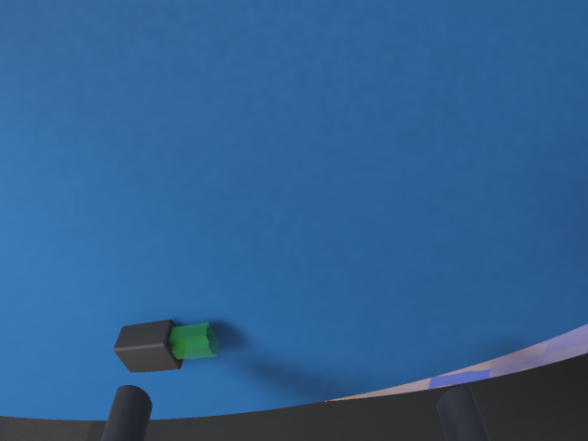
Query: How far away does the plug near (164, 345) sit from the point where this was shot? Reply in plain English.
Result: 5.0 inches, roughly.
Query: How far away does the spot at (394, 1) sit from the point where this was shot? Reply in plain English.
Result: 3.4 inches, roughly.
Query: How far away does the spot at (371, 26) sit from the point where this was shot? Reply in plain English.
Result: 3.6 inches, roughly.
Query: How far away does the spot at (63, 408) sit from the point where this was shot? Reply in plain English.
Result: 7.1 inches, roughly.
